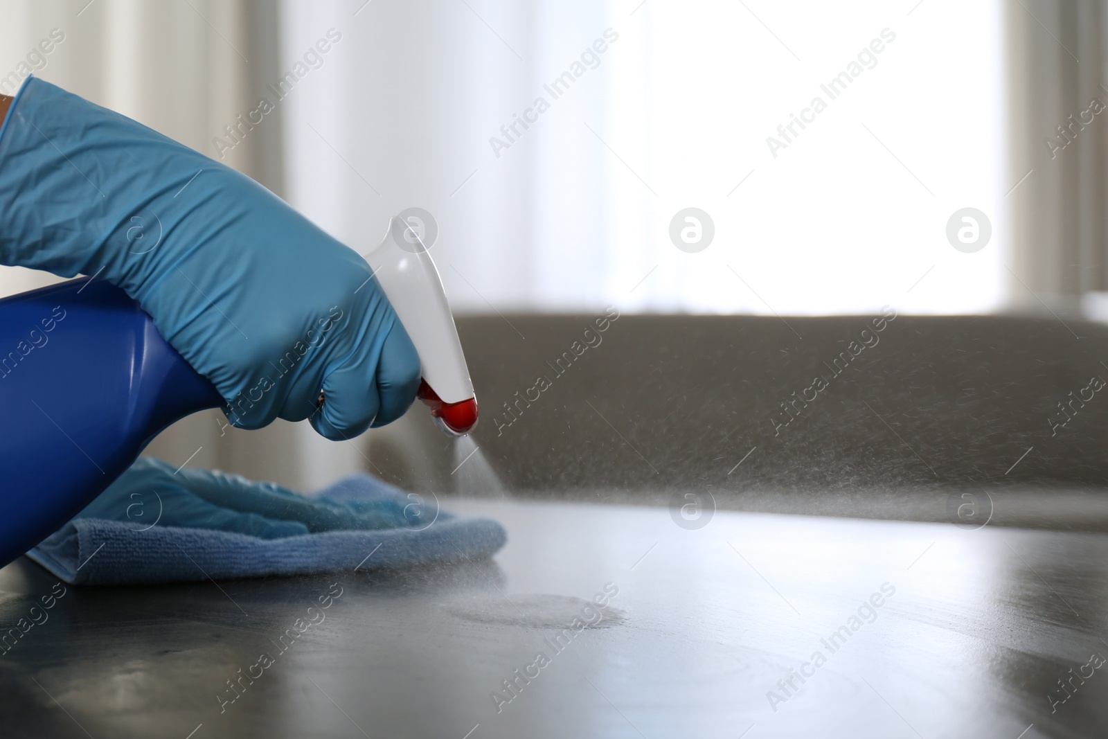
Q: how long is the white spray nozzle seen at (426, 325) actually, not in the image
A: 3.3 inches or so.
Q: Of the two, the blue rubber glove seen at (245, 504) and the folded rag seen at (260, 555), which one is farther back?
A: I'd go with the blue rubber glove.
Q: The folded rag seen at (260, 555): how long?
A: It's about 8.3 inches long.
